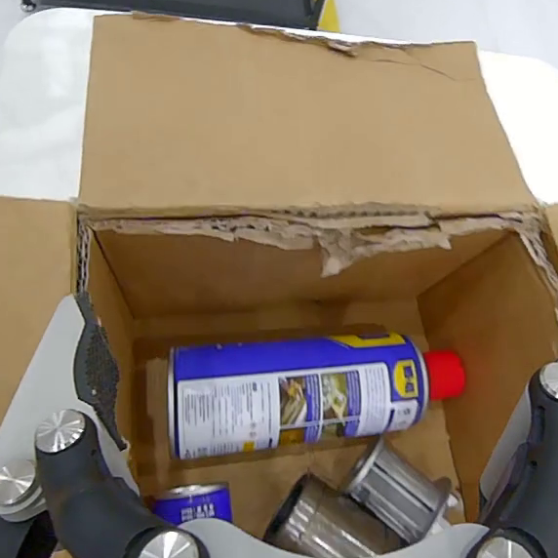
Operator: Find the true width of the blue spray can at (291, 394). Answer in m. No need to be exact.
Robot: 0.06 metres
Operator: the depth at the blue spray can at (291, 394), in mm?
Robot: 276 millimetres
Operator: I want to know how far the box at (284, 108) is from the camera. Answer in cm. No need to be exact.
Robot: 24 centimetres
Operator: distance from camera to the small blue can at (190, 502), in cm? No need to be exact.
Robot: 26 centimetres
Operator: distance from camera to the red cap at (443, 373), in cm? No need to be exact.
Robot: 32 centimetres
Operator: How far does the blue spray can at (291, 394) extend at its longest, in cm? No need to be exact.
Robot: 19 centimetres
